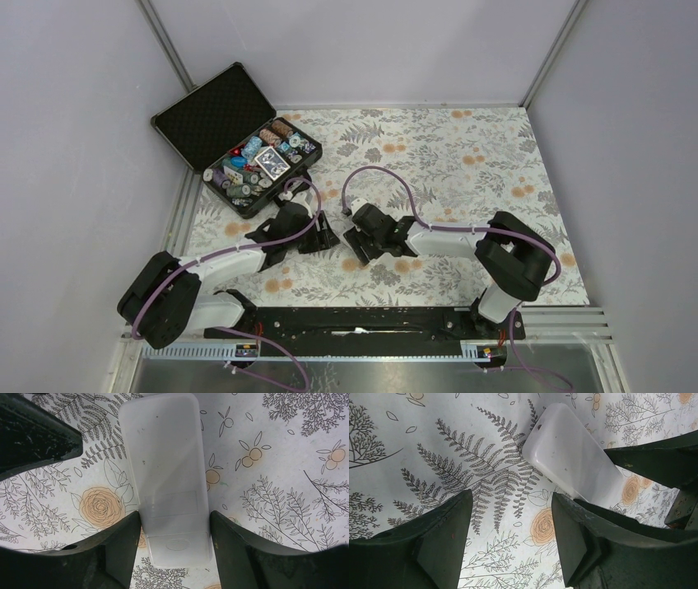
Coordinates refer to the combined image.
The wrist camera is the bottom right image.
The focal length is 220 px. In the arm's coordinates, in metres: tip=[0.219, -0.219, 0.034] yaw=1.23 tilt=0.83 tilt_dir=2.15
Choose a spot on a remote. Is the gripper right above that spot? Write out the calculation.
Remote: at (570, 456)
Where the gripper would land: (495, 488)
Error right in the image ~ 0.062 m
Error up in the image ~ 0.022 m
Image right, in the arm's axes = (cos(yaw), sin(yaw)) = (cos(1.23), sin(1.23)) = (0.334, 0.942)
Image up, in the arm's axes = (-sin(yaw), cos(yaw)) = (-0.942, 0.334)
Move = error right * image right + error up * image up = 0.062 * (0.334, 0.942) + 0.022 * (-0.942, 0.334) = (0.000, 0.066) m
New position = tip + move = (0.219, -0.219) + (0.000, 0.066) = (0.219, -0.153) m
Distance to move = sqrt(0.000**2 + 0.066**2) = 0.066 m
Lined up (within 0.02 m)? 0.066 >= 0.02, so no
